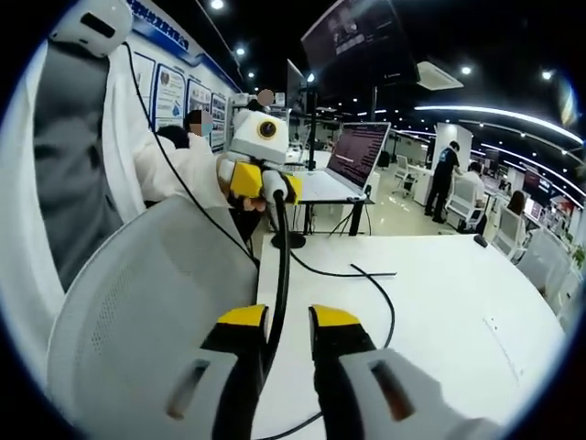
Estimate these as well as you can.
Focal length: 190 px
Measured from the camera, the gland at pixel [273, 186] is 6 inches away.
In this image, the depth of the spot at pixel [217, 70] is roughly 100 inches.
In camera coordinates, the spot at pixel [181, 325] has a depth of 7 inches.
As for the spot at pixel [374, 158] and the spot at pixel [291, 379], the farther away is the spot at pixel [374, 158].
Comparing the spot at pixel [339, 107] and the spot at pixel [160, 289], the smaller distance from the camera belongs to the spot at pixel [160, 289].
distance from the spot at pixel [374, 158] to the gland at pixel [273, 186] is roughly 19 inches
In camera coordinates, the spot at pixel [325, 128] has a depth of 176 inches.
